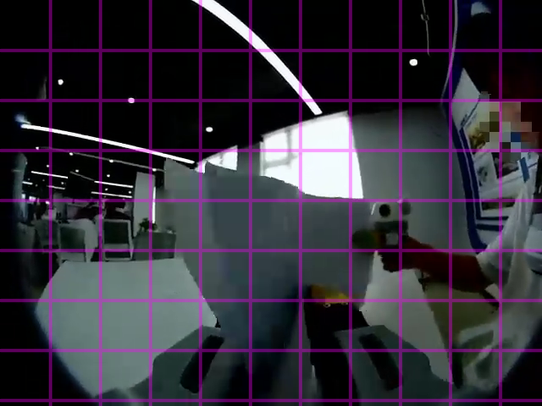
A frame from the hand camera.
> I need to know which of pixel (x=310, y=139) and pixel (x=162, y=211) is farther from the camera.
Pixel (x=162, y=211).
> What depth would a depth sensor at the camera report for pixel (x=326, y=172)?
267 centimetres.
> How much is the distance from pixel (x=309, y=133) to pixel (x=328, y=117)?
43 centimetres.
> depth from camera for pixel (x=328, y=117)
269 centimetres.
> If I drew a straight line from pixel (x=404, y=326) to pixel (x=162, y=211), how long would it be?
703 centimetres.
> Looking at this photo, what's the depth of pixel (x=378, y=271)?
58 centimetres.
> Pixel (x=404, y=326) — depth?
21 centimetres.
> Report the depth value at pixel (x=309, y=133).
289 centimetres.
